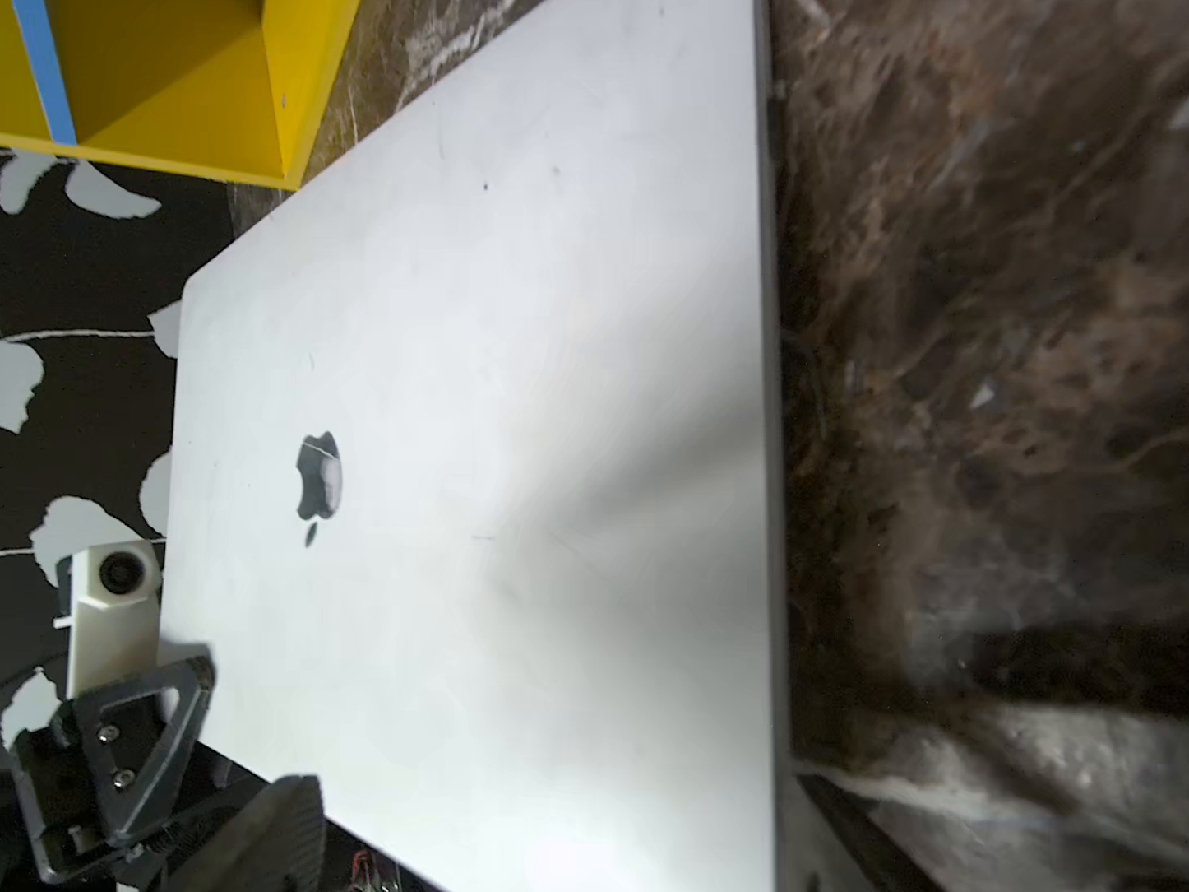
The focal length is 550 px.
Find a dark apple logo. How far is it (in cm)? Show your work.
Pixel: (316, 455)
Edges: (317, 437), (320, 518)
Size in the image = sqrt((320 - 317)^2 + (518 - 437)^2) = 81 px
True size: about 2.8 cm
Distance = focal length * true size / size in the image = 550 * 2.8 / 81 = 19.0 cm
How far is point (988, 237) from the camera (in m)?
0.09
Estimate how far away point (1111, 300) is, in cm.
7.7
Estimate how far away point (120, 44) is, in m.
0.36
